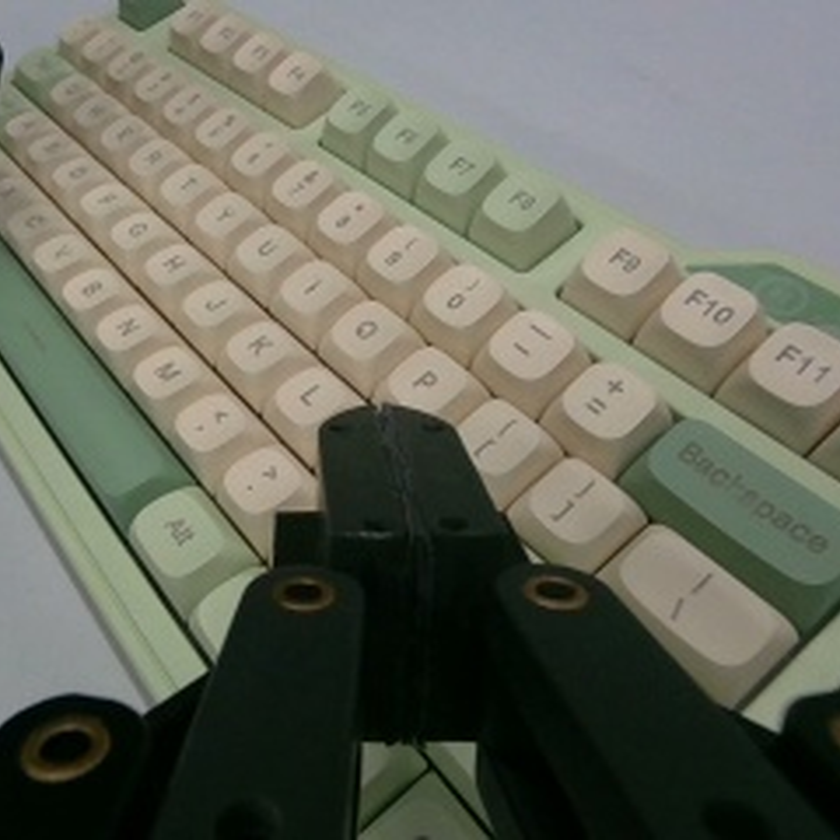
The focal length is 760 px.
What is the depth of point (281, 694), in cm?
5.6
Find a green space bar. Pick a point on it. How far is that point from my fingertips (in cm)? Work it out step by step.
Where the fingertips would meet: at (373, 463), depth ≈ 11.2 cm
Green space bar: at (120, 456), depth ≈ 15.8 cm
Ahead = object depth - fingertip depth = 15.8 - 11.2 = 4.6 cm
Right of the fingertips ≈ -4.9 cm
Down from the fingertips ≈ 0.1 cm
Straight-line distance = √(ahead² + right² + down²) = √(4.6² + (-4.9)² + 0.1²) = 6.7 cm
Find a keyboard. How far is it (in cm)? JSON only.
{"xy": [225, 253], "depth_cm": 19.0}
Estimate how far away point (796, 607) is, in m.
0.116
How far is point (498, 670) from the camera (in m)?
0.067
